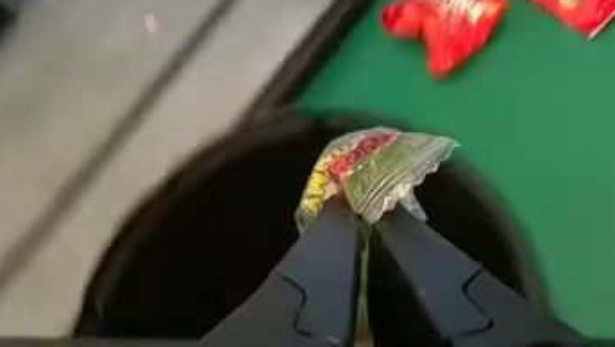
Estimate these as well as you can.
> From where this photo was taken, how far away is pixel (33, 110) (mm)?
Depth: 2120 millimeters.
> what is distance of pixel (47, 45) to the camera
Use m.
Its depth is about 2.305 meters.
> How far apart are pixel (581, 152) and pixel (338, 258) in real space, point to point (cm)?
I get 28.1 centimeters.
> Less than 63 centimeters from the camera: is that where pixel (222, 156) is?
Yes.
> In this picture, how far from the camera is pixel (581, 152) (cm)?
About 32.0 centimeters.
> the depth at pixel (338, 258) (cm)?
It's 8.1 centimeters away.
